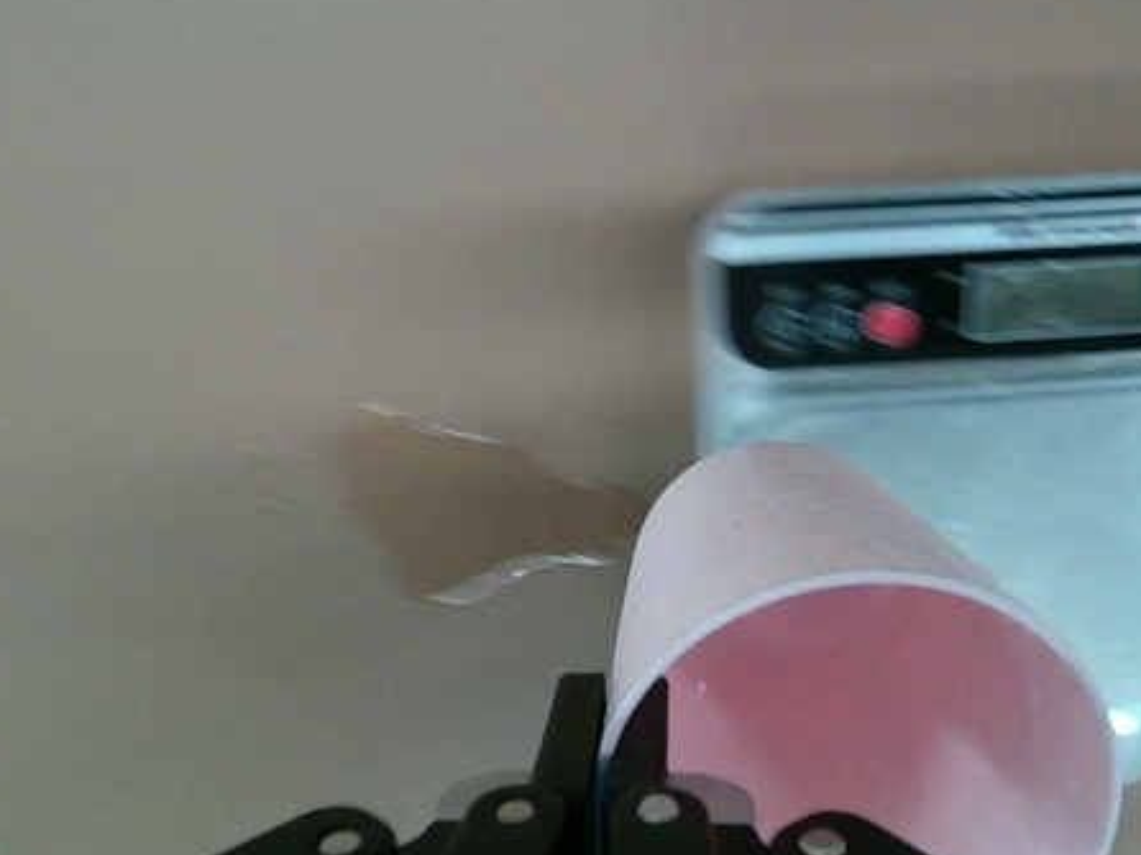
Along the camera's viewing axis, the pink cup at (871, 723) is 20.2 centimeters out.
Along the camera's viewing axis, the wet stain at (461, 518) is 31.8 centimeters out.
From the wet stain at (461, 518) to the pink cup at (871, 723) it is 16.0 centimeters.
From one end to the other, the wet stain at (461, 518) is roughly 9.0 centimeters.
